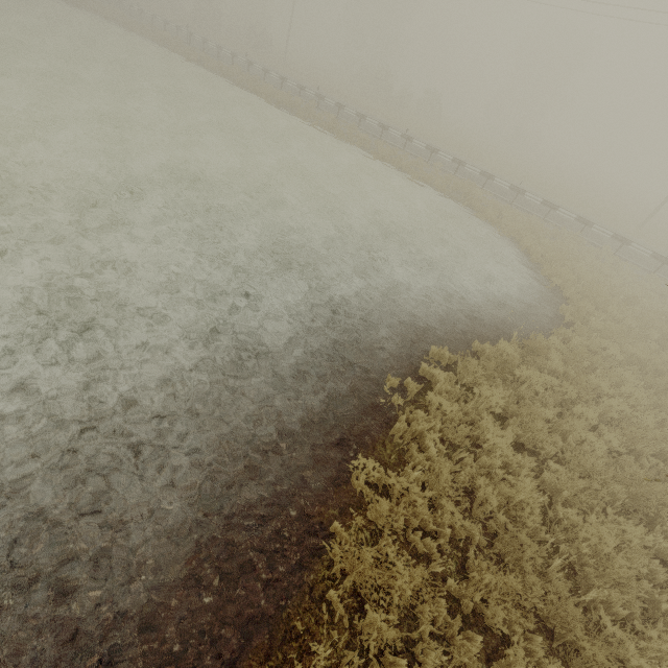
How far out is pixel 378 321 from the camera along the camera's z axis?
8.01m

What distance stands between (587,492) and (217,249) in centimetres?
920

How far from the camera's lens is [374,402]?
19.9 ft

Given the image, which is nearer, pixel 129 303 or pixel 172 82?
pixel 129 303

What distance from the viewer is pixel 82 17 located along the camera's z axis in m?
28.0

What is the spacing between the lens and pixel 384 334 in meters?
7.70

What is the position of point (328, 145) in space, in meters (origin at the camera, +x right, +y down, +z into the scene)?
(-0.35, -11.58, 20.53)

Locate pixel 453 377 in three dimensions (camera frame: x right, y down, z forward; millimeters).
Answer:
(2485, 901, 6945)

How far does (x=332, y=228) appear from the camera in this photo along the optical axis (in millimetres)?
11531

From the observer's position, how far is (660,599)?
463 centimetres

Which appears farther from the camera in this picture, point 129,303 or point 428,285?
point 428,285

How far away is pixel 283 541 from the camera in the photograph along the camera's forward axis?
13.3ft

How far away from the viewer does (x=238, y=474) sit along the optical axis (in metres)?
4.52

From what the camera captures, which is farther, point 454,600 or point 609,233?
point 609,233

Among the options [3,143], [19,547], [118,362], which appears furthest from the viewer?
[3,143]

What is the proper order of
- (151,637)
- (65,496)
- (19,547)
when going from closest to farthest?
(151,637) → (19,547) → (65,496)

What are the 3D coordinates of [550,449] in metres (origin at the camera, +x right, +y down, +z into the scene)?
(3.97, 2.12, 6.13)

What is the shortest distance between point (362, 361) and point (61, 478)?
491 centimetres

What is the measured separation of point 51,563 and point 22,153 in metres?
11.6

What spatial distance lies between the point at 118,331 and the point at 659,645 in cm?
870
